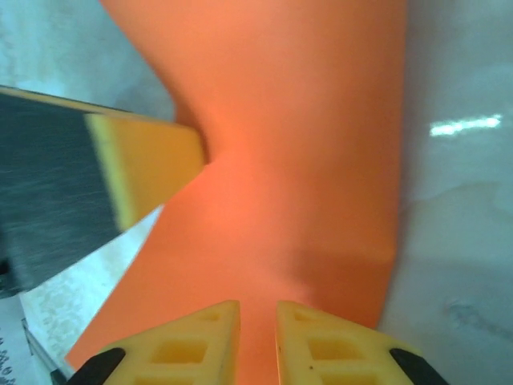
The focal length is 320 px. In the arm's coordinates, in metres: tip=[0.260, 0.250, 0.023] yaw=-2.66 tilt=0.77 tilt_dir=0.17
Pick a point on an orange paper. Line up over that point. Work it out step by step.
Orange paper: at (289, 84)
Spot straight below the gripper: (290, 293)
Offset right in the picture: about -0.001 m
Offset up in the picture: about 0.066 m
Picture right, in the arm's axes = (cos(yaw), sin(yaw)) = (cos(-2.66), sin(-2.66)) = (-0.886, -0.463)
Picture up, in the arm's axes = (-sin(yaw), cos(yaw)) = (0.463, -0.886)
Move = offset right * picture right + offset up * picture up = -0.001 * (-0.886, -0.463) + 0.066 * (0.463, -0.886) = (0.031, -0.058) m
New position = tip + move = (0.260, 0.250) + (0.031, -0.058) = (0.291, 0.192) m
Distance to move = sqrt(0.031^2 + (-0.058)^2) = 0.066 m
Lined up already (within 0.02 m)? 0.066 >= 0.02, so no
